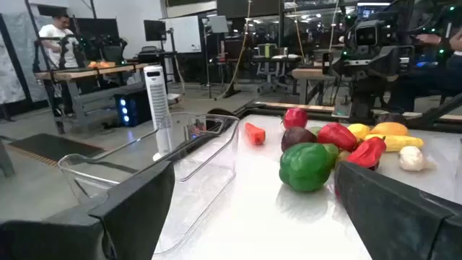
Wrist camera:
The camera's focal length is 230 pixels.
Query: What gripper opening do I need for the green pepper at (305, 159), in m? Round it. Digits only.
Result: 0.08
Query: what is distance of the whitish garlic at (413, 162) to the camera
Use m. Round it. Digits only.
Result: 0.42
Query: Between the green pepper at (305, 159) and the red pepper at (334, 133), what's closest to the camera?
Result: green pepper
